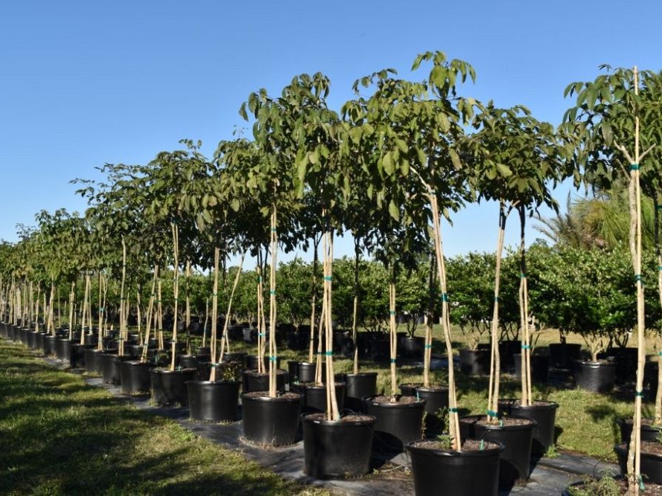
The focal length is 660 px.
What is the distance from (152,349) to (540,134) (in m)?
11.2

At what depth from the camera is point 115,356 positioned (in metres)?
10.7

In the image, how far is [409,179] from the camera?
5129 mm

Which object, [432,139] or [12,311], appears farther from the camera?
[12,311]

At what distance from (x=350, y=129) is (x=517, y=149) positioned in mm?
1576

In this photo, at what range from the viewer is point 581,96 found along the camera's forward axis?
4.16 metres

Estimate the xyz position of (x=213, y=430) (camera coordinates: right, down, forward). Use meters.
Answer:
(-1.26, 1.96, 7.04)

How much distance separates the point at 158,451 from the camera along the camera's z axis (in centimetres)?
595

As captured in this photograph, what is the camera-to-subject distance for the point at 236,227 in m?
8.30

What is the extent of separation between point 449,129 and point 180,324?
76.0 ft

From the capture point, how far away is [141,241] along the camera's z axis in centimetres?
1016

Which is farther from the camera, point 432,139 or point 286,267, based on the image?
point 286,267

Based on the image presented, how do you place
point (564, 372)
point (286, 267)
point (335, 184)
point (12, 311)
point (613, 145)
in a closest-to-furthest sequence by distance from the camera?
point (613, 145)
point (335, 184)
point (564, 372)
point (286, 267)
point (12, 311)

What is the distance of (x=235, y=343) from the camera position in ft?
62.8

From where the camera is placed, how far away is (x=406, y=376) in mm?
11448

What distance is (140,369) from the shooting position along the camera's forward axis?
9.51m

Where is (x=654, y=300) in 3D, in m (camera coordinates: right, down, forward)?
(4.48, 0.73, 9.16)

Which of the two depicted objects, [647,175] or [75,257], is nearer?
[647,175]

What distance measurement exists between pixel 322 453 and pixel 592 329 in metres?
6.74

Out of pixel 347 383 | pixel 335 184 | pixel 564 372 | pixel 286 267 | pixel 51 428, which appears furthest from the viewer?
pixel 286 267

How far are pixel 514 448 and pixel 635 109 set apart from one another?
2590mm

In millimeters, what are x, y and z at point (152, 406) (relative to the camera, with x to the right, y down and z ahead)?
(-2334, 2071, 8564)

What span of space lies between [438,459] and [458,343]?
583 inches
